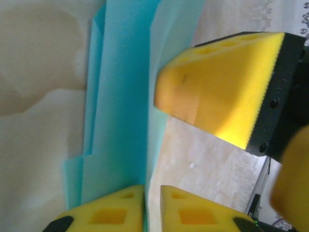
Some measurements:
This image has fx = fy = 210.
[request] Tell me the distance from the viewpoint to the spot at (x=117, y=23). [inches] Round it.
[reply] The spot at (x=117, y=23) sits about 3 inches away.
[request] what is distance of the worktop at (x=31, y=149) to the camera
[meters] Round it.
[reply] Somewhere near 0.06 meters.
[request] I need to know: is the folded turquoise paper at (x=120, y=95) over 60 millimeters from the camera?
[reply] yes
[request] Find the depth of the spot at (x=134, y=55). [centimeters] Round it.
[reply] It's roughly 8 centimeters from the lens.
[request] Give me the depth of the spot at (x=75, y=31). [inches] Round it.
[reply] That's 3 inches.
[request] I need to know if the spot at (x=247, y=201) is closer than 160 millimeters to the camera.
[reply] no
